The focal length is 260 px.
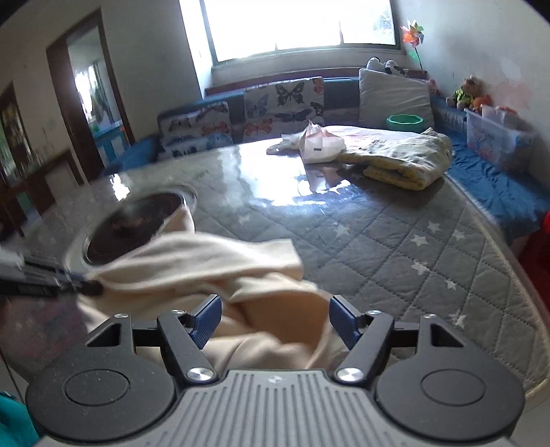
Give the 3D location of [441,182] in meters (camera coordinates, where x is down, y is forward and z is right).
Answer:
(-0.097, 0.371, 0.291)

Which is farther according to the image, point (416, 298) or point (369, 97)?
point (369, 97)

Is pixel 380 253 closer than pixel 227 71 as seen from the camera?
Yes

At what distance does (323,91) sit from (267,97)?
1.379ft

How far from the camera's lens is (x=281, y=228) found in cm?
34.4

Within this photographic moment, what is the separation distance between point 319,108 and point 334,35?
1.29 meters

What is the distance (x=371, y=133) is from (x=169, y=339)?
67.9 cm

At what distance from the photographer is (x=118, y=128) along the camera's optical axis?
3.00 meters

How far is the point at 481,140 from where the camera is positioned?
1006mm

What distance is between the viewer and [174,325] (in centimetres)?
8.1

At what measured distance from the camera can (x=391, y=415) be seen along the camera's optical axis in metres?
0.04

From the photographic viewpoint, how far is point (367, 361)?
0.06m

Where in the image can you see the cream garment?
(206, 268)

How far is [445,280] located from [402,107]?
180.9 cm

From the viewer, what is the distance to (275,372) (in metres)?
0.06

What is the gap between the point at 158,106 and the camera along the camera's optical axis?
1.88m

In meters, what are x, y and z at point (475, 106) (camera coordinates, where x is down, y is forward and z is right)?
(-0.856, 1.103, 1.307)

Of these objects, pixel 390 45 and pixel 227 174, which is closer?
pixel 227 174
